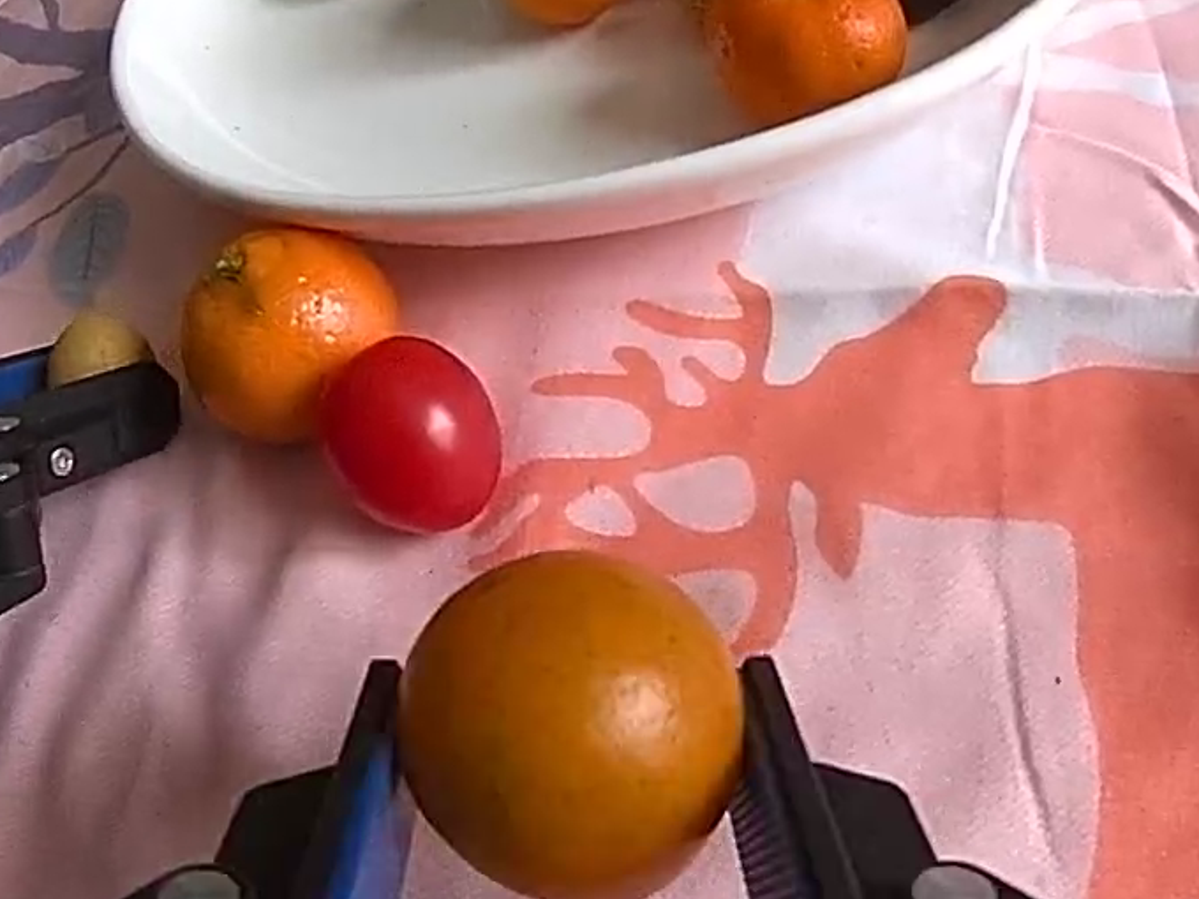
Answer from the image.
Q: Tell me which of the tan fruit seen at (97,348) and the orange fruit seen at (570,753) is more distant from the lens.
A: the tan fruit
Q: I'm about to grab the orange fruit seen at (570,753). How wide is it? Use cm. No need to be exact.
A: 4 cm
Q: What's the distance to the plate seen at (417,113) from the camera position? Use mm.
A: 243 mm
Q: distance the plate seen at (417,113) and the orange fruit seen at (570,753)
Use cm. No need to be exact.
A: 18 cm
